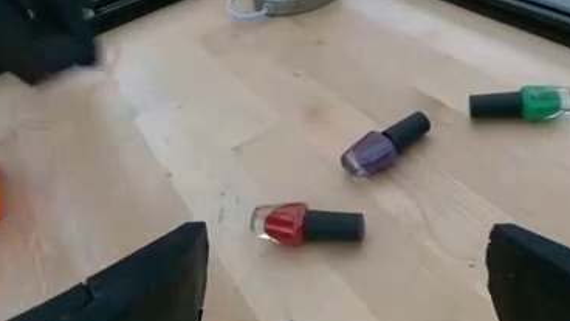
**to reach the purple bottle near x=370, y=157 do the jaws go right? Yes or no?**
Yes

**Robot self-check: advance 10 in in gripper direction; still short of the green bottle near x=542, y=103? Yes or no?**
No

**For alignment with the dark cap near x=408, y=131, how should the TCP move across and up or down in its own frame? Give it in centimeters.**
Right by 6.0 cm, down by 4.2 cm

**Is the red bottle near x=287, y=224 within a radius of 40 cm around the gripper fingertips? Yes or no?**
Yes

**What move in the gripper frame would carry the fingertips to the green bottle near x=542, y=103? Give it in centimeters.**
Right by 14.2 cm, down by 2.4 cm, forward by 20.5 cm

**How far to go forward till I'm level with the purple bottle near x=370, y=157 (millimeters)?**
188 mm

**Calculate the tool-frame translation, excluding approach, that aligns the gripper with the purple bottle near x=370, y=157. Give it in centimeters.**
Right by 3.5 cm, down by 5.4 cm

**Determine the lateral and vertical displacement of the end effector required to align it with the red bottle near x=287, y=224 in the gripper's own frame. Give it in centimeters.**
Left by 1.5 cm, down by 7.7 cm

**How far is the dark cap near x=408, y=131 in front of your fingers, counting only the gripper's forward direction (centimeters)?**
20.5 cm

